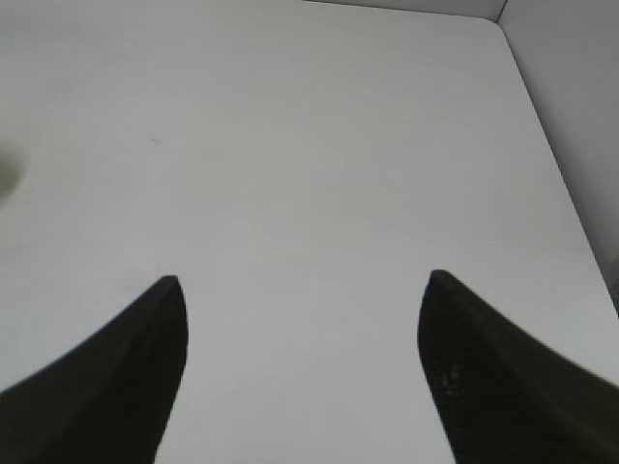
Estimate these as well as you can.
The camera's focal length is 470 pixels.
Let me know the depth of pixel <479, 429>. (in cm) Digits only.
9
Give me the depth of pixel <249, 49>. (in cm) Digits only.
53
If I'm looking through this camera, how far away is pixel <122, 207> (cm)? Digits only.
40
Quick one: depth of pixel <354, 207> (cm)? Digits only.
42
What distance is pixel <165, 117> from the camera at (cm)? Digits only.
46
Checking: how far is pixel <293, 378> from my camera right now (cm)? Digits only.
33
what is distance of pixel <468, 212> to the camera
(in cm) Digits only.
42
